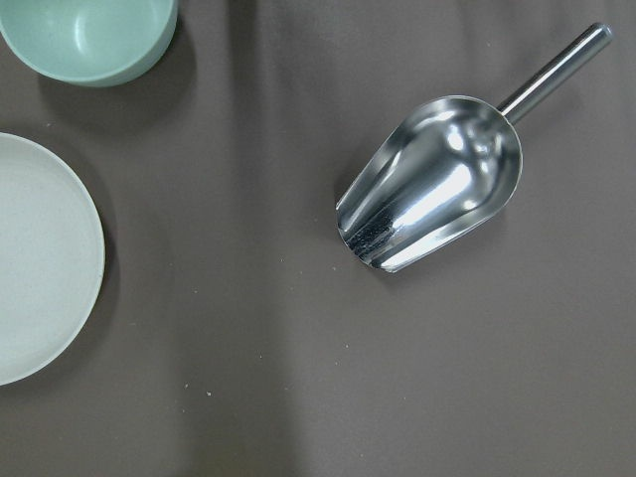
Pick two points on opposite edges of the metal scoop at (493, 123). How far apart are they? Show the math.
Actual size ~ 24.1 cm
Opposite edges: (359, 258), (593, 24)
Size in pixels = sqrt((593 - 359)**2 + (258 - 24)**2) = 331 px
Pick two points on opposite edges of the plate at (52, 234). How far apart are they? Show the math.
Actual size ~ 16.1 cm
Opposite edges: (52, 153), (52, 360)
Size in pixels = 360 - 153 = 207 px
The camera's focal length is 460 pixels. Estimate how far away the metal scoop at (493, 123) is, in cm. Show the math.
Distance = focal length * actual size / size in pixels = 460 * 24.1 / 331 = 33.5 cm
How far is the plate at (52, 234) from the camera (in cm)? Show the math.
Distance = focal length * actual size / size in pixels = 460 * 16.1 / 207 = 35.8 cm
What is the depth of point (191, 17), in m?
0.39
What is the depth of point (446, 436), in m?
0.37
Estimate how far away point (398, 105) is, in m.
0.38
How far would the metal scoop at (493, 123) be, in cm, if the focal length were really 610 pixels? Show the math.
Distance = focal length * actual size / size in pixels = 610 * 24.1 / 331 = 44.4 cm
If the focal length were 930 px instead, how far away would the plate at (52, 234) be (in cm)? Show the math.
Distance = focal length * actual size / size in pixels = 930 * 16.1 / 207 = 72.3 cm
